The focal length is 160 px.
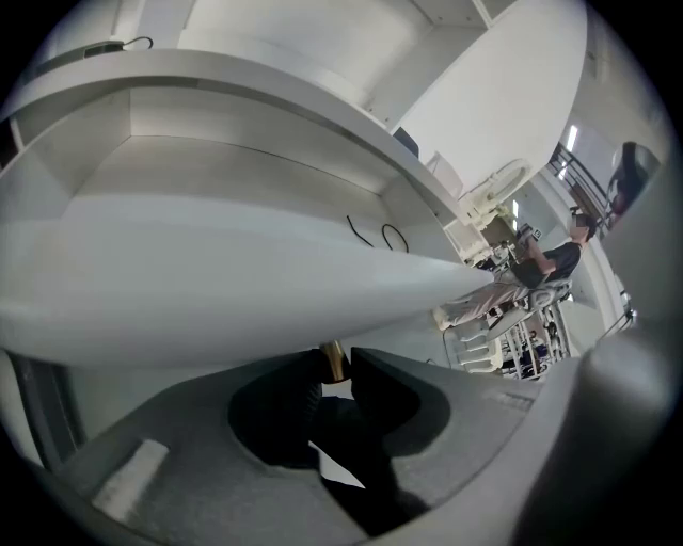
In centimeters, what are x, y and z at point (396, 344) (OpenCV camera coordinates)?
(40.8, 51.9, 104.3)

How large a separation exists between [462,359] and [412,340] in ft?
2.91

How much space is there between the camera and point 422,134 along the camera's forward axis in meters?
0.60

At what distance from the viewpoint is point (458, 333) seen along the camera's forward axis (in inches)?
63.52

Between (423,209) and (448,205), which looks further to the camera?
(423,209)

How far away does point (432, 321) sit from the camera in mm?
1421

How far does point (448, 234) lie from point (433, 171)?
1.882ft

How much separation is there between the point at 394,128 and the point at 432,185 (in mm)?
407

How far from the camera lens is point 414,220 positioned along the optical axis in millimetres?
317

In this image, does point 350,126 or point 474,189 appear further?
point 474,189

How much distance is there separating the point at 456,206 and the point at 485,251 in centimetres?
169.3

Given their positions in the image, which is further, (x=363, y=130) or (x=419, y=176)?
(x=419, y=176)

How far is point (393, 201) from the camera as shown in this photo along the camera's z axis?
1.138 feet

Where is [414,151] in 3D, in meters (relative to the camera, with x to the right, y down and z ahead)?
(0.389, -0.614, 0.669)

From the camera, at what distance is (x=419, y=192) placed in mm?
308

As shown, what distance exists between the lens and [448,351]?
52.61 inches

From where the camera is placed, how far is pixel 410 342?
112.2 centimetres

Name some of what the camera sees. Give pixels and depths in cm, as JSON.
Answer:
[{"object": "small brass knob", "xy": [332, 360], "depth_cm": 9.6}]
